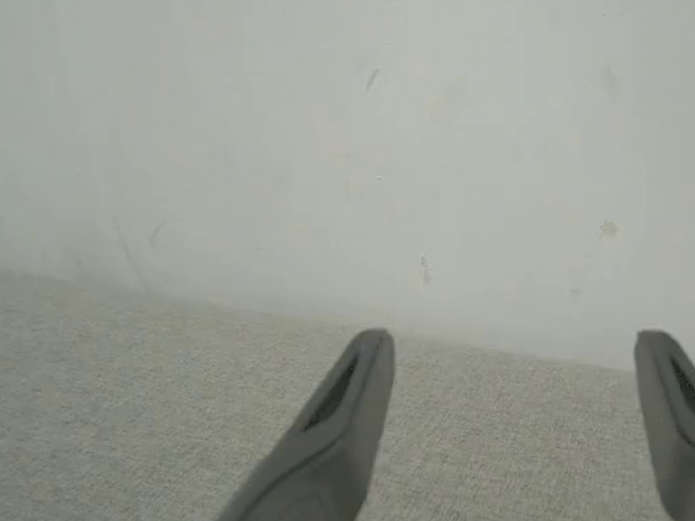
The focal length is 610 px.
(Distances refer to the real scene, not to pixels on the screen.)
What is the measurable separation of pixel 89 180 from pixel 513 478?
43.5cm

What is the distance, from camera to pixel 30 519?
0.23 metres

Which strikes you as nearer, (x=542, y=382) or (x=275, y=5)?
(x=542, y=382)

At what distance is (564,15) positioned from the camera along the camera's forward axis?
0.997 feet

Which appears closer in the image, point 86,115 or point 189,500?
point 189,500

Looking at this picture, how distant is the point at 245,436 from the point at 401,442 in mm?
62

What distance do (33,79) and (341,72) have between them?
0.26 meters

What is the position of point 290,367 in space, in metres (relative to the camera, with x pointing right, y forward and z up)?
(-0.027, 0.320, -0.054)

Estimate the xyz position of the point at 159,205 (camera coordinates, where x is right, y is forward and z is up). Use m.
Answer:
(-0.137, 0.517, 0.041)

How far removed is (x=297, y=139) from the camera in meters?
0.42

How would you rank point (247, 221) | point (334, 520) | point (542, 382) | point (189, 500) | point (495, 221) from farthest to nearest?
point (247, 221), point (495, 221), point (542, 382), point (189, 500), point (334, 520)

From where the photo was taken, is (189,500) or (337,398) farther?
(189,500)

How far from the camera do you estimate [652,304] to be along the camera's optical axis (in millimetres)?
343

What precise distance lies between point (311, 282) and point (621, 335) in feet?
0.75

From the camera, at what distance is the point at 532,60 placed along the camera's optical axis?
323mm

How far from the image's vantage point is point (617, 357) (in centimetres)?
37.0

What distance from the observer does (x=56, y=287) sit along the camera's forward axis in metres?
0.46

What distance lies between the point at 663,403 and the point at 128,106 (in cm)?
46.8

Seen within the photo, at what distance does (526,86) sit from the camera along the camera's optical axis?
330 millimetres

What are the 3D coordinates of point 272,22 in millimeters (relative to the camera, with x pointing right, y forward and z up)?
(-43, 397, 144)

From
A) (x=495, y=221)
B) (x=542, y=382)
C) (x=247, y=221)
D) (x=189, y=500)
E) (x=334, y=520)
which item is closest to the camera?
(x=334, y=520)

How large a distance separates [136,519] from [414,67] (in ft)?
0.86

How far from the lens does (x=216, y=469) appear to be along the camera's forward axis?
24.6cm
